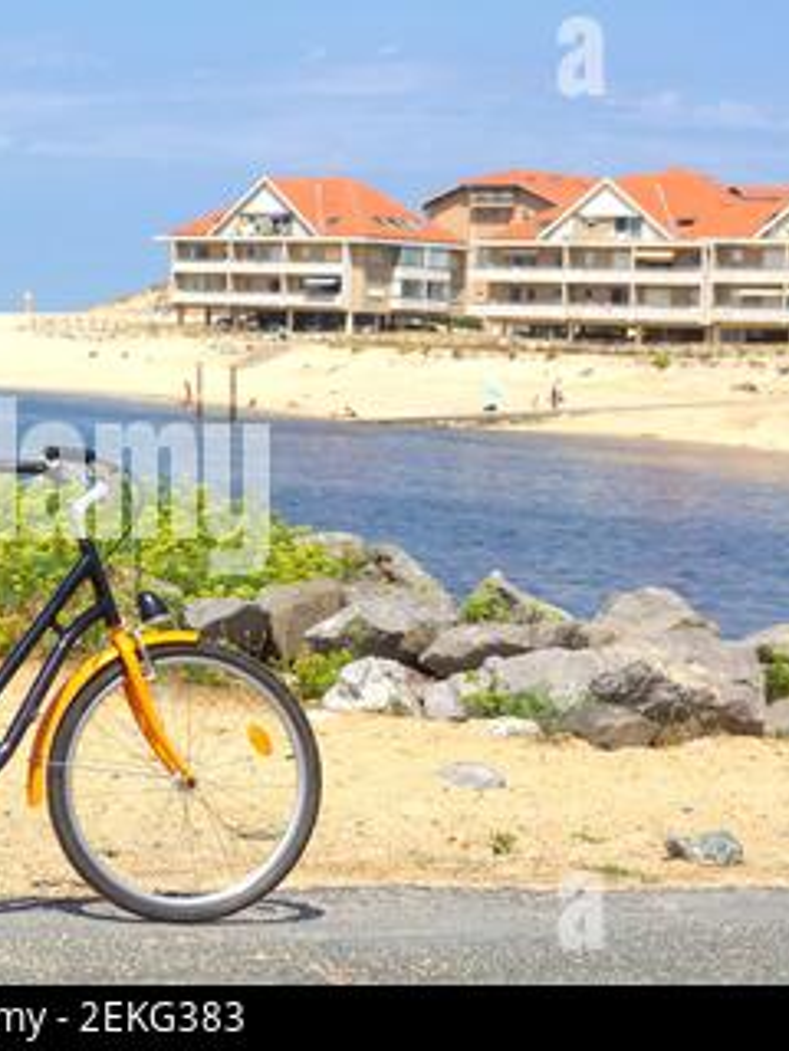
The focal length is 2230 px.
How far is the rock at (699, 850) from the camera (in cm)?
866.4
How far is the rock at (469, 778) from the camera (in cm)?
1036.7
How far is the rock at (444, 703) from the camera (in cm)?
1273.8
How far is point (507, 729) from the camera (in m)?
11.977
